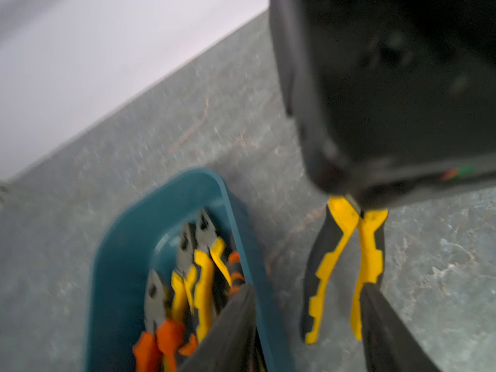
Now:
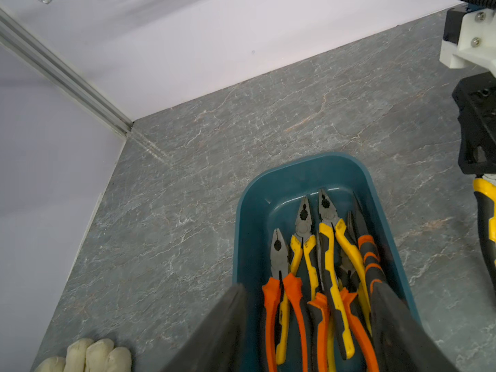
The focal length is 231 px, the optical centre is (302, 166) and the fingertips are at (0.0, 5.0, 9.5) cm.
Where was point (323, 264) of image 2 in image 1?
[194, 301]
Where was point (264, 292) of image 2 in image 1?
[135, 354]
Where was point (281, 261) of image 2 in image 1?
[155, 309]
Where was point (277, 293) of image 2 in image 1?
[150, 349]
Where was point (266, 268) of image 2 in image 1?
[143, 323]
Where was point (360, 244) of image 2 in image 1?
[229, 265]
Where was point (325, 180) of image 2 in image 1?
[207, 195]
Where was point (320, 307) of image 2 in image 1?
[188, 352]
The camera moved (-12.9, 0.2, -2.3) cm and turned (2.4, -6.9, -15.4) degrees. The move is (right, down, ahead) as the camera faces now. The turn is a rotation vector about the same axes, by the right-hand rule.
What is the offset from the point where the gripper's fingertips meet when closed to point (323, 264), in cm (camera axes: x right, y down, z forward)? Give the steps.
In image 1: (194, 301)
Lens distortion: small
With the camera's turn undone = (194, 301) rotated by (-2.4, 6.9, 15.4) degrees = (193, 277)
Shift in x = 193 - 323 = -130 px
Pixels from centre = 193 - 302 = -109 px
Depth = (focal length * move right - pixels from centre * move ahead) / shift = (231 * (-12.9) - (-109) * (-2.3)) / (-130) = (-2979.9 - 250.7) / (-130) = -3230.6 / (-130) = 24.9 cm
Right of the camera ≈ 2.2 cm
Down from the camera ≈ 9.9 cm
Offset = (right, down, depth) - fingertips = (2.2, 9.9, 24.9) - (0.0, 5.0, 9.5) = (2.2, 4.9, 15.4) cm
Between the fingers? no
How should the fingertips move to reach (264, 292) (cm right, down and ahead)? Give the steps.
In image 1: (135, 354)
Lens distortion: small
With the camera's turn undone = (135, 354) rotated by (-2.4, 6.9, 15.4) degrees = (129, 308)
Shift in x = 129 - 264 = -135 px
Pixels from centre = 129 - 302 = -173 px
Depth = (focal length * move right - pixels from centre * move ahead) / shift = (231 * (-12.9) - (-173) * (-2.3)) / (-135) = (-2979.9 - 397.9) / (-135) = -3377.8 / (-135) = 25.0 cm
Right of the camera ≈ -4.2 cm
Down from the camera ≈ 12.8 cm
Offset = (right, down, depth) - fingertips = (-4.2, 12.8, 25.0) - (0.0, 5.0, 9.5) = (-4.2, 7.8, 15.5) cm
Between the fingers? no
